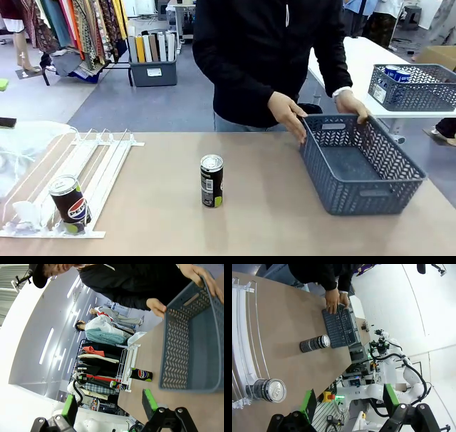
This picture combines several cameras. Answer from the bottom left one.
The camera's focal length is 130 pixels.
Input: Distance of the point at <178, 339> from the lens (centimetres)? Round it.
Output: 45cm
Input: How far from the camera would you say the point at <171, 373> is (centimetres)? Round it.
Output: 42cm
Input: What's the depth of the point at <131, 296> in this frame (centimetres)? Round it.
Output: 66cm
Input: Which is the more faraway one, the point at <187, 368> or the point at <106, 269>?
Output: the point at <106, 269>
Input: The point at <137, 269> — depth (centimetres)? Round it.
Output: 53cm
Input: Is the point at <117, 278> more distant from the camera than 100cm? Answer yes or no.
Output: no
